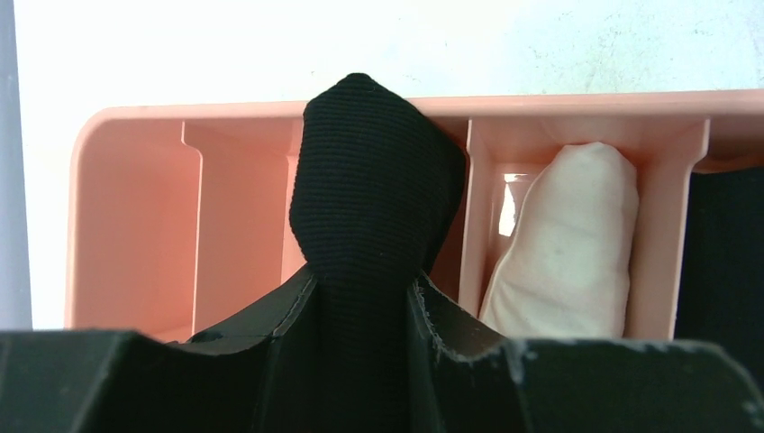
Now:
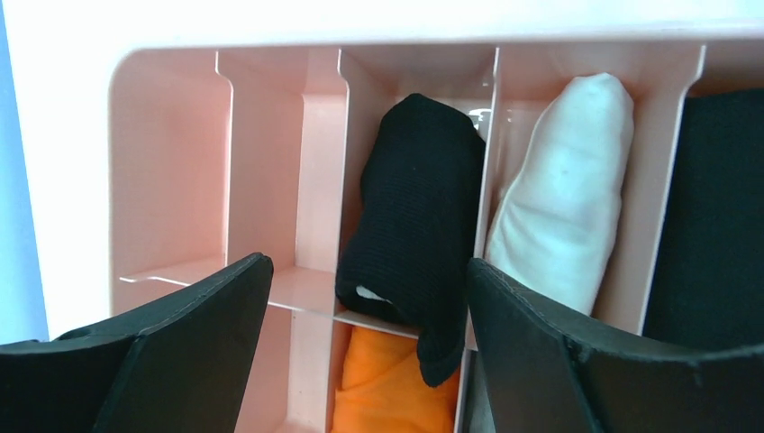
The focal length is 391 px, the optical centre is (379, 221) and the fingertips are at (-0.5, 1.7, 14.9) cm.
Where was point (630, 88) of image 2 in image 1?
[630, 156]
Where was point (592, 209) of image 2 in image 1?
[592, 295]
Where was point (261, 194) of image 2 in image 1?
[236, 259]
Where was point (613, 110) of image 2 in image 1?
[611, 182]
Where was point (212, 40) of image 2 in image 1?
[177, 111]
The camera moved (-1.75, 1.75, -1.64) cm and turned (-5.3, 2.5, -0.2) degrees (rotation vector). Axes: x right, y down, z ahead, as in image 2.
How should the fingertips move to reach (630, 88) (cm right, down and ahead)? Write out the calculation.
In image 1: (630, 156)
Lens distortion: small
Corrected for the turn = (630, 156) rotated by (5.3, -2.5, 0.2) degrees = (611, 121)
Parallax in y = 121 - 88 = 33 px
Pixels from centre = 121 - 221 = -100 px
Depth = (focal length * move down - pixels from centre * move ahead) / parallax = (391 * 1.75 - (-100) * (-1.64)) / 33 = (684.25 - 164) / 33 = 520.25 / 33 = 15.8 cm
Right of the camera ~ 10.3 cm
Down from the camera ~ -5.4 cm
From the fingertips = (right, down, depth) - fingertips = (10.3, -5.4, 15.8) - (-0.5, 1.7, 14.9) = (10.8, -7.1, 0.9) cm
Between the fingers? no
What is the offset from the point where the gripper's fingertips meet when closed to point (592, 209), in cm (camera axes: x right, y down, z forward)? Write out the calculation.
In image 1: (592, 295)
Lens distortion: small
Corrected for the turn = (592, 295) rotated by (5.3, -2.5, 0.2) degrees = (568, 258)
Parallax in y = 258 - 209 = 49 px
Pixels from centre = 258 - 221 = 37 px
Depth = (focal length * move down - pixels from centre * move ahead) / parallax = (391 * 1.75 - 37 * (-1.64)) / 49 = (684.25 - (-60.68)) / 49 = 744.93 / 49 = 15.2 cm
Right of the camera = (x - centre x) * depth / focal length = (592 - 379) * 15.2 / 391 = 8.3 cm
Down from the camera = (y - centre y) * depth / focal length = (209 - 221) * 15.2 / 391 = -0.5 cm
From the fingertips = (right, down, depth) - fingertips = (8.3, -0.5, 15.2) - (-0.5, 1.7, 14.9) = (8.8, -2.2, 0.3) cm
Between the fingers? no
